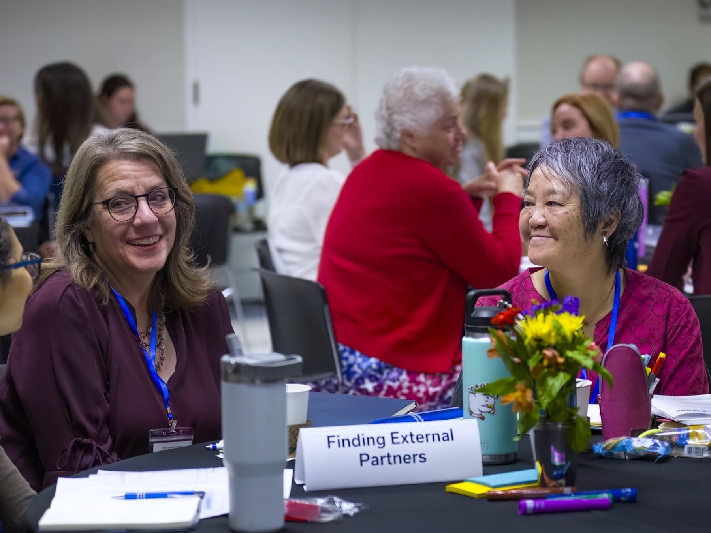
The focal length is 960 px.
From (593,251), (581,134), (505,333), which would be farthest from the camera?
(581,134)

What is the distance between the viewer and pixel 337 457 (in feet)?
4.63

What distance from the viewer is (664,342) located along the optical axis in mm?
2007

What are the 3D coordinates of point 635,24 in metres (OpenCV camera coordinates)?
(2.57, -2.22, 8.79)

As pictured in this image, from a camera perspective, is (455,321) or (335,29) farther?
(335,29)

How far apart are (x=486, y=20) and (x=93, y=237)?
6.80m

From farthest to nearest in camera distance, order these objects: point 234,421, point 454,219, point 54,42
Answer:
point 54,42, point 454,219, point 234,421

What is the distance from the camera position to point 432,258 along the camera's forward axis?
310cm

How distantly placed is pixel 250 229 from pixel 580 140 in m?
5.23

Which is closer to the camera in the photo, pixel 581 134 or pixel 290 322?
pixel 290 322

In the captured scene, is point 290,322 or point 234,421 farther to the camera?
point 290,322

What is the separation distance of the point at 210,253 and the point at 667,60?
18.5 ft

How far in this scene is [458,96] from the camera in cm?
336

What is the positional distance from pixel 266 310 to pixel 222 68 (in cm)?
488

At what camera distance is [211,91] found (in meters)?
7.84

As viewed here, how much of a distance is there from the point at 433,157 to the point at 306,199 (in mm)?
747

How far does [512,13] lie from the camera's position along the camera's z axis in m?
8.37

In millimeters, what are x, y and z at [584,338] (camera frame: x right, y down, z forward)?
(321, 101, 1348)

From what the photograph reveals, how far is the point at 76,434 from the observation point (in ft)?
6.00

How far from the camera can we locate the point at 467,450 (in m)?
1.44

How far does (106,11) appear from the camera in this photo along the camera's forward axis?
25.5ft

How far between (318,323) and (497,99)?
282 centimetres

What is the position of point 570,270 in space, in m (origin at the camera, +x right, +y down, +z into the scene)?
(0.47, 0.01, 2.08)
